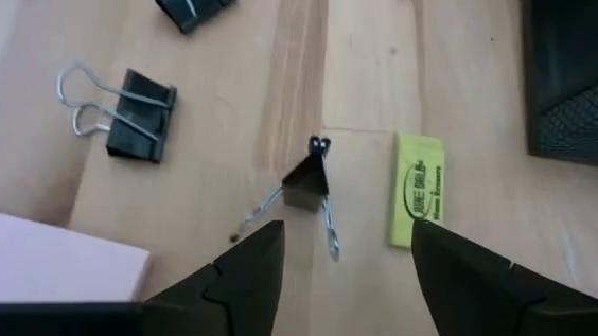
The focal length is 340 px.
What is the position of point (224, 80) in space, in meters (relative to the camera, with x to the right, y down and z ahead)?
(-0.033, -0.039, 0.153)

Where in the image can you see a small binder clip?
(308, 184)

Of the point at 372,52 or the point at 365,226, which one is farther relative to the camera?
the point at 372,52

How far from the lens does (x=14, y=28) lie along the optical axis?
0.16 metres

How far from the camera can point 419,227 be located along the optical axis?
97mm

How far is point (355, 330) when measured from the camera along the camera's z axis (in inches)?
4.97

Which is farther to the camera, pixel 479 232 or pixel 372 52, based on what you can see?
pixel 372 52

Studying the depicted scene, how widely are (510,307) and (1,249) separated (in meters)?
0.16

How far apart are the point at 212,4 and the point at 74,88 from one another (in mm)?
70

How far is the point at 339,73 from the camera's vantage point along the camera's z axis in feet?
0.51

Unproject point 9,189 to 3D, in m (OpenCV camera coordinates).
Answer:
(-0.112, 0.008, 0.137)

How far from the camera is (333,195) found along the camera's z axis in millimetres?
141

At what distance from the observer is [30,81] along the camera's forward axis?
5.91 inches

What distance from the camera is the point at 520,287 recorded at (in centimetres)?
5.9

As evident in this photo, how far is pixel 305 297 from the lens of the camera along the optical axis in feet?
0.42

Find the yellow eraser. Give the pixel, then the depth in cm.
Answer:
(416, 190), 14.2 cm

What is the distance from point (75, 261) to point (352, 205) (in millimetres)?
105

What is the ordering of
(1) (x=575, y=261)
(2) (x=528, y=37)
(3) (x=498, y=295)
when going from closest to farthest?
(3) (x=498, y=295), (1) (x=575, y=261), (2) (x=528, y=37)

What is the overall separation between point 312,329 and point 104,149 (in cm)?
10.9
